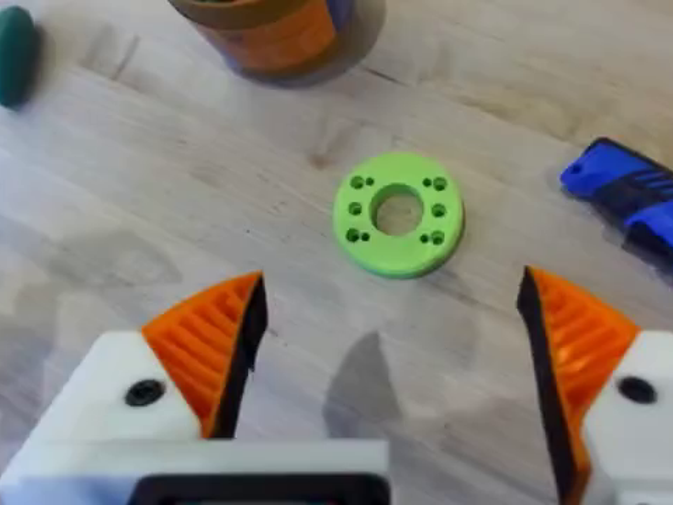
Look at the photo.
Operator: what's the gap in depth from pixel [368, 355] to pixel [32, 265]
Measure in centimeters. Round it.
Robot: 7 centimeters
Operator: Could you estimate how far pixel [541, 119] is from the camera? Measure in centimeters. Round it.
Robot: 36 centimeters
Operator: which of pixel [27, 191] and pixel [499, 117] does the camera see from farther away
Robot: pixel [27, 191]
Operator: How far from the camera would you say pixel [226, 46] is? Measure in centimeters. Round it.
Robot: 37 centimeters
